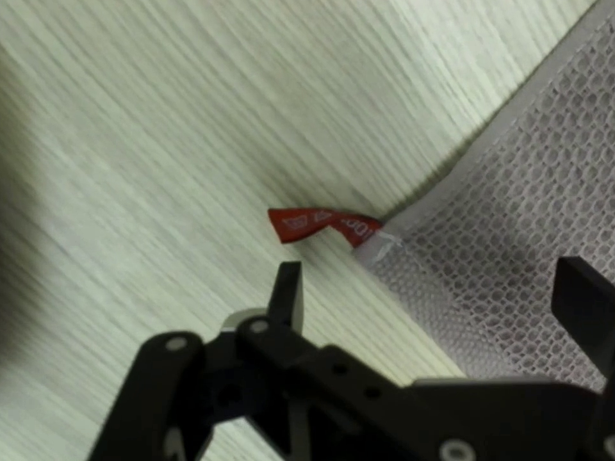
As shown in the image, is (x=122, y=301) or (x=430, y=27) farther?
(x=122, y=301)

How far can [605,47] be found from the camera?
14.9 centimetres

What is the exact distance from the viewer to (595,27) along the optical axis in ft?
0.483

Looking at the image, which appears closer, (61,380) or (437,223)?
(437,223)

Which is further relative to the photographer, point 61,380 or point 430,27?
point 61,380

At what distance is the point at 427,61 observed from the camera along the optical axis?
15.2cm

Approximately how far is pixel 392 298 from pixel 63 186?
124 millimetres

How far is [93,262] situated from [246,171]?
6.5 centimetres

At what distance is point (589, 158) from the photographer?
0.162m

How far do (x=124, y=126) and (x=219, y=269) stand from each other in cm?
5.9

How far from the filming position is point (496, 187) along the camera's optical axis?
0.166 metres

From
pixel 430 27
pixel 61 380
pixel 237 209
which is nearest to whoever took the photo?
pixel 430 27

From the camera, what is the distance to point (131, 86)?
0.154m

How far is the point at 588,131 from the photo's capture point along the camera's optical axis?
0.521 feet

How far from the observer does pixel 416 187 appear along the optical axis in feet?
0.549

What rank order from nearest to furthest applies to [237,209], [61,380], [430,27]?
[430,27], [237,209], [61,380]

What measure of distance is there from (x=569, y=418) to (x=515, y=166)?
103 millimetres

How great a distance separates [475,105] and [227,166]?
0.088 metres

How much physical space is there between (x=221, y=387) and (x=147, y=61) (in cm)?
10.3

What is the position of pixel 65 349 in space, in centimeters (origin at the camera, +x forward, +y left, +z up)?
(18.6, 9.2, -4.5)

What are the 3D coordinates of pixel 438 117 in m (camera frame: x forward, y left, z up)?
(0.158, -0.045, 0.039)

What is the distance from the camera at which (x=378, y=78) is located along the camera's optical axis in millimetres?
154

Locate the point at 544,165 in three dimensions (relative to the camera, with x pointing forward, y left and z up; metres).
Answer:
(0.164, -0.086, 0.024)
